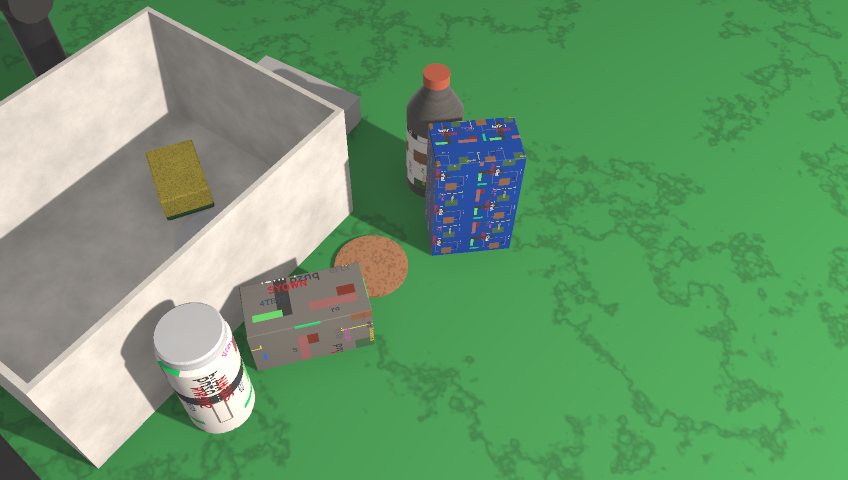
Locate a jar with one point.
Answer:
(204, 366)

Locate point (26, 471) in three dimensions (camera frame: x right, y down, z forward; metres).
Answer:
(-0.380, 0.221, 0.700)

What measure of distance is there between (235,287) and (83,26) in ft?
1.99

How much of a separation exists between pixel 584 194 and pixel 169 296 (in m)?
0.52

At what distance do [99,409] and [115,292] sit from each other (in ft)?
0.64

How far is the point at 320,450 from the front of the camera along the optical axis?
0.73m

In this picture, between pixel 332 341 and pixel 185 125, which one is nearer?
pixel 332 341

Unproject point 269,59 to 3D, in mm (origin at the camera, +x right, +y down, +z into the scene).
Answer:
(-214, -250, 1013)

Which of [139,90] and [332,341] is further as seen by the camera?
[139,90]

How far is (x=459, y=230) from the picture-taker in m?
0.84

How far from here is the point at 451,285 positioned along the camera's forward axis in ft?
2.79

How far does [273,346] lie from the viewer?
74.9 cm

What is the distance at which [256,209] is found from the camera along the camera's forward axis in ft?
2.39

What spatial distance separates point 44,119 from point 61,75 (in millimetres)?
54

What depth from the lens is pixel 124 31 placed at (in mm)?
857

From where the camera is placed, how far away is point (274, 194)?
2.438 feet

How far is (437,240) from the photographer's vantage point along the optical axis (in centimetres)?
85.0

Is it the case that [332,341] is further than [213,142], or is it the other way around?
[213,142]
